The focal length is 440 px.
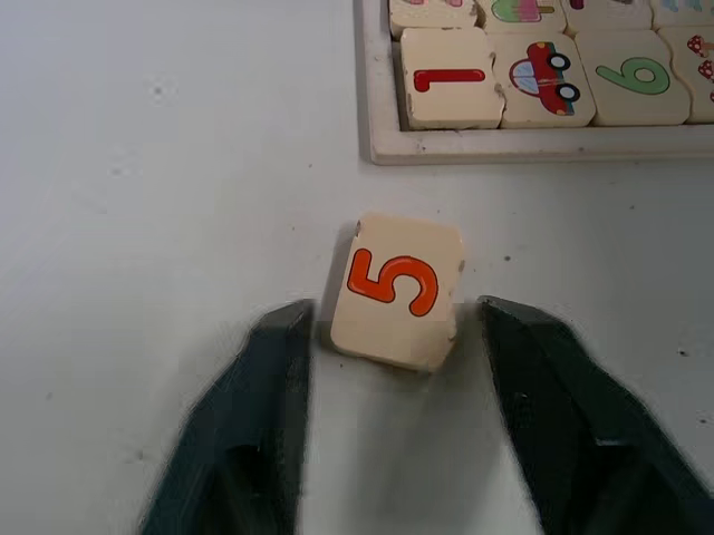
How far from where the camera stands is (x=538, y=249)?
11.2 centimetres

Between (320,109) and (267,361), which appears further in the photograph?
(320,109)

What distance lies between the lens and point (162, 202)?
0.117 meters

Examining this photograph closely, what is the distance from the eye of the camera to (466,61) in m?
0.130

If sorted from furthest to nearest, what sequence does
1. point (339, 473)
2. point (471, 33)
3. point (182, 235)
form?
point (471, 33) → point (182, 235) → point (339, 473)

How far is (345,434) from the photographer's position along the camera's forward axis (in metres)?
0.093

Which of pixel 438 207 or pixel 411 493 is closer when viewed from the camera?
pixel 411 493

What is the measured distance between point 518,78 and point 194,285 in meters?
0.108

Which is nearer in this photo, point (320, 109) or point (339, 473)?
point (339, 473)

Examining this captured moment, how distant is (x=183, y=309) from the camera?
0.105m

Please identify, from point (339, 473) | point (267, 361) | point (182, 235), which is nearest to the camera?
point (267, 361)

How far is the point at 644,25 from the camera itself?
0.458 ft

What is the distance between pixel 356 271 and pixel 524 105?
7.0cm

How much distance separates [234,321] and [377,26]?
10.2cm

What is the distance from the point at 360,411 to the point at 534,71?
109 mm

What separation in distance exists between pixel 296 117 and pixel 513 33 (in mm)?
73

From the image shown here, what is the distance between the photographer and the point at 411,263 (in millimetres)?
105

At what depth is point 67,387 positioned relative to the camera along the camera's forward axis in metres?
0.097

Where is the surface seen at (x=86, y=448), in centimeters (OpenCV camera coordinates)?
(-5.7, 3.9, 9.2)

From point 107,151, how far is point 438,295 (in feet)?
0.330

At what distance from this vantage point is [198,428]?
6.2 cm

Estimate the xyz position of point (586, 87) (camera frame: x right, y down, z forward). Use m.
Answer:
(0.068, -0.052, 0.128)

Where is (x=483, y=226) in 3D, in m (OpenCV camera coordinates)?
(0.033, -0.010, 0.114)
